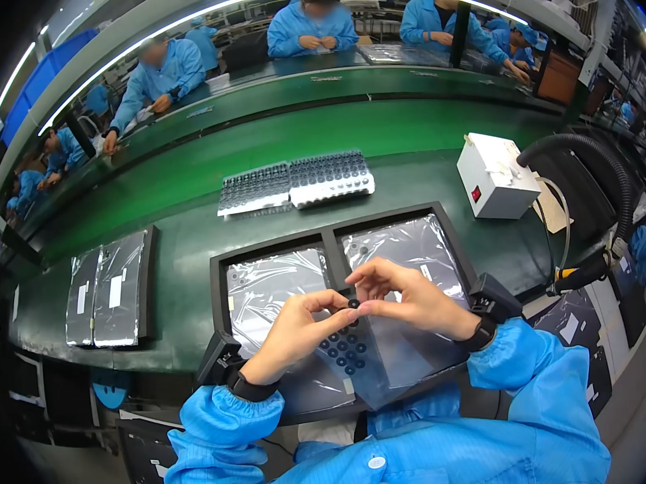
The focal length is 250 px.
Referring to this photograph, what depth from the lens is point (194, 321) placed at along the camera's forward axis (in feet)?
1.335

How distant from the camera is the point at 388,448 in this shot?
206 millimetres

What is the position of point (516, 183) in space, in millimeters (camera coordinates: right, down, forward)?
(353, -112, 347)

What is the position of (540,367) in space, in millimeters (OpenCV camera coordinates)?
(269, 159, 189)

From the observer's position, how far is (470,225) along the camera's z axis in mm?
438

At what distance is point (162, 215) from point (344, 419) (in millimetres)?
635

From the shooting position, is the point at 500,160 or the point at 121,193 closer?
the point at 500,160

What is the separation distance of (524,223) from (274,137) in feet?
2.200

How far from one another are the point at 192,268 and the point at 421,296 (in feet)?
1.404

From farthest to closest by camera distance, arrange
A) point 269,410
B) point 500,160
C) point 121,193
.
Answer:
1. point 121,193
2. point 500,160
3. point 269,410

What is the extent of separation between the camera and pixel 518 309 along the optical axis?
0.718ft

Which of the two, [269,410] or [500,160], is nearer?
[269,410]

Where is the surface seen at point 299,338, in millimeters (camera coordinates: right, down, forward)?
(-26, 99, 243)

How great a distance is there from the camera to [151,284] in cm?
43.5

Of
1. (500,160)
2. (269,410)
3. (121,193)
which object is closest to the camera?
(269,410)

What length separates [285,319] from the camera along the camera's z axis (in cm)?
25.5

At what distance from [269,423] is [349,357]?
0.430ft

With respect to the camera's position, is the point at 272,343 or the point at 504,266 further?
the point at 504,266

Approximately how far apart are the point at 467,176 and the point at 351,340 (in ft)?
1.357

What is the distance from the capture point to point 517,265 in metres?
0.383

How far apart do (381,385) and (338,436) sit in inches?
8.15

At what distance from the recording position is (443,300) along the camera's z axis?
0.235m

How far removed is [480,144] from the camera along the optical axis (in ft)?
1.314
